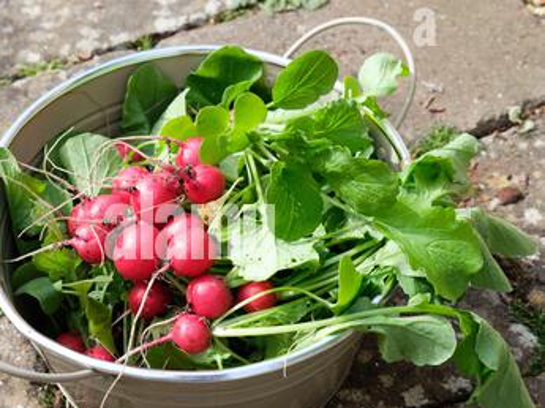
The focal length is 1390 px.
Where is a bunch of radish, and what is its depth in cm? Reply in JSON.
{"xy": [160, 245], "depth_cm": 84.4}
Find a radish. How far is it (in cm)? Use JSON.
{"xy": [136, 252], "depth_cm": 83.6}
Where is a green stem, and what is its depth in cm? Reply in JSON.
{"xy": [334, 320], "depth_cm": 79.5}
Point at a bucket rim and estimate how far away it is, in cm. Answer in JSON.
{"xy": [122, 367], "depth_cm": 77.0}
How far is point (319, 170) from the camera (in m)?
0.81
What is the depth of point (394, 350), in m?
0.80
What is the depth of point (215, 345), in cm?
83.7
